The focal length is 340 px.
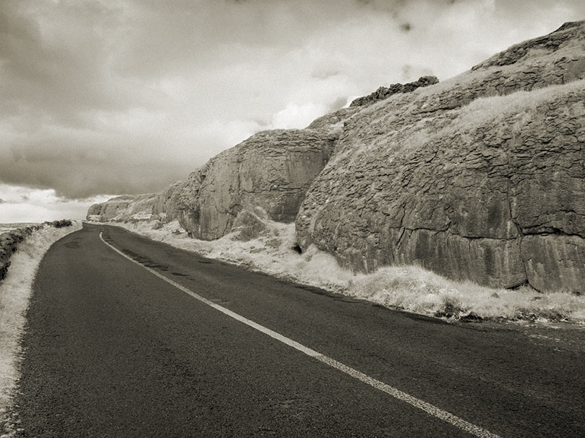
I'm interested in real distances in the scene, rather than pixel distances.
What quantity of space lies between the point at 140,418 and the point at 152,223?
50.6 meters

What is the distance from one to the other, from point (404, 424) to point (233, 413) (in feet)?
5.63

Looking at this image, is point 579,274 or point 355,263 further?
point 355,263

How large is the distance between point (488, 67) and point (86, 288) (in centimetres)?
2247

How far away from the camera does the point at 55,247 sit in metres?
20.4

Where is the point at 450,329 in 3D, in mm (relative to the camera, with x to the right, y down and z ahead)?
(3109, 2180, 6666)

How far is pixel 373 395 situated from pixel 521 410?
1.55 metres

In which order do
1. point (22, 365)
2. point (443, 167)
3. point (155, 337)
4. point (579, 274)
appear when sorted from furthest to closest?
point (443, 167)
point (579, 274)
point (155, 337)
point (22, 365)

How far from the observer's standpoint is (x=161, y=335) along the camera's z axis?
5802 mm

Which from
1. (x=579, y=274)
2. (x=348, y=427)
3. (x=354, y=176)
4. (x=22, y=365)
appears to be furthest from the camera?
(x=354, y=176)

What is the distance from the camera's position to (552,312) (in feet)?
25.0

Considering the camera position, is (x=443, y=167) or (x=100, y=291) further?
(x=443, y=167)

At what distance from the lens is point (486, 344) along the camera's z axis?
5.78 metres

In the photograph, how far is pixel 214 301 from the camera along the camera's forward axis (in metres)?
8.29

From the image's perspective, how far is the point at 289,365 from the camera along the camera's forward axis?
4637 mm

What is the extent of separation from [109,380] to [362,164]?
1527cm

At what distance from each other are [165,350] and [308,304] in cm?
405

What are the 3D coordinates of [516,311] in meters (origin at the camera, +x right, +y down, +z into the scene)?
(5.14, 2.12, 7.78)

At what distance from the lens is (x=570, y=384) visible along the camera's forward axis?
4249 millimetres

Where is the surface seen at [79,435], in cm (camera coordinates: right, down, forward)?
(-198, 202, 310)

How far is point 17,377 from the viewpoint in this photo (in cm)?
420

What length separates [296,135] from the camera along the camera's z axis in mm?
25552

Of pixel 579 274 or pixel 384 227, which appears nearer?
pixel 579 274
